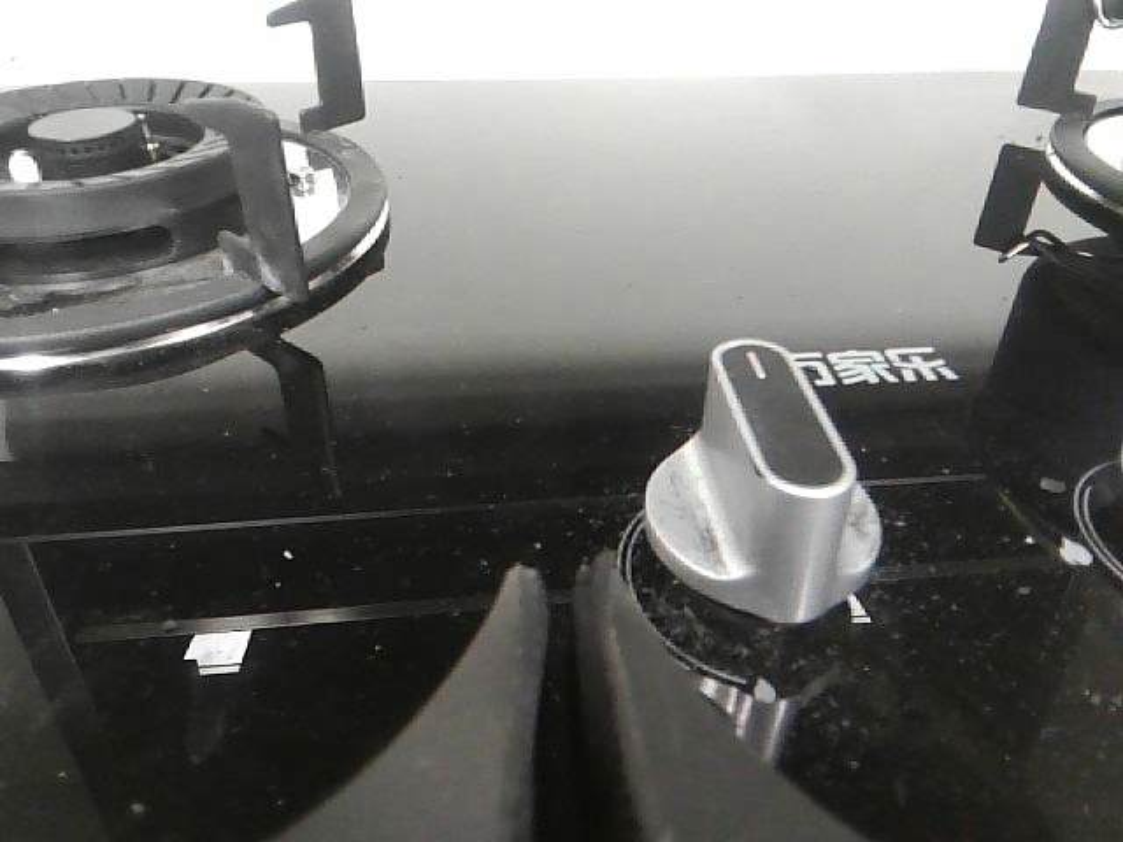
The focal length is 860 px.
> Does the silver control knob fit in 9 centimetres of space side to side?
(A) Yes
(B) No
A
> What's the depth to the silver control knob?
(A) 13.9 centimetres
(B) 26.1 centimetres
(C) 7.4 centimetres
A
